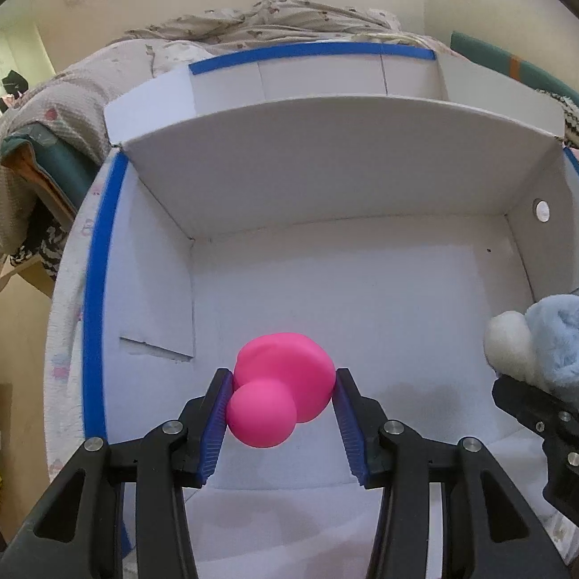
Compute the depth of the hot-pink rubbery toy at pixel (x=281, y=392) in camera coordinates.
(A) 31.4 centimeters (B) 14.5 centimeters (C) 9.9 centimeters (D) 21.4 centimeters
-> C
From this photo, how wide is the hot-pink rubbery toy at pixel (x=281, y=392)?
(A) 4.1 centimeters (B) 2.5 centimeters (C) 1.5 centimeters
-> A
